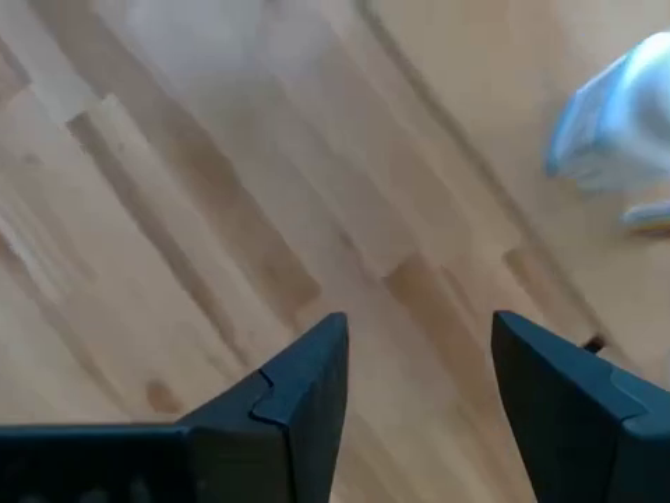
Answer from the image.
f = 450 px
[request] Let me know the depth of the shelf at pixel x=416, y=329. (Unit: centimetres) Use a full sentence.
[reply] The distance from the camera to the shelf at pixel x=416, y=329 is 37.0 centimetres.
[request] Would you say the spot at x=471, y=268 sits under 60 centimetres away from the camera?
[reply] Yes.
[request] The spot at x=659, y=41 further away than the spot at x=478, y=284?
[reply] No.
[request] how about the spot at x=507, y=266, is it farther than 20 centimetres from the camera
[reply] Yes.
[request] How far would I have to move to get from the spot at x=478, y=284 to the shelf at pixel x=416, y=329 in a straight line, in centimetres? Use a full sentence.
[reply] The distance of the spot at x=478, y=284 from the shelf at pixel x=416, y=329 is about 6.4 centimetres.
